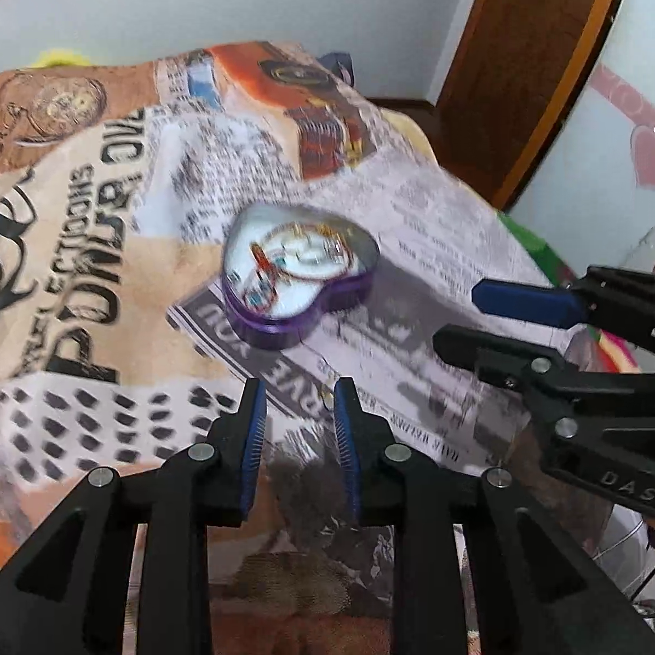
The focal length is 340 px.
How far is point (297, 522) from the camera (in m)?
0.12
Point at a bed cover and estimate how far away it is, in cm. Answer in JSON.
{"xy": [70, 338], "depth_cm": 14.2}
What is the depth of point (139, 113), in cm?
28.1
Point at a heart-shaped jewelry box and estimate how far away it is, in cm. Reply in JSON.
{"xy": [293, 264], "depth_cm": 21.1}
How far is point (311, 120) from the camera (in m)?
0.38
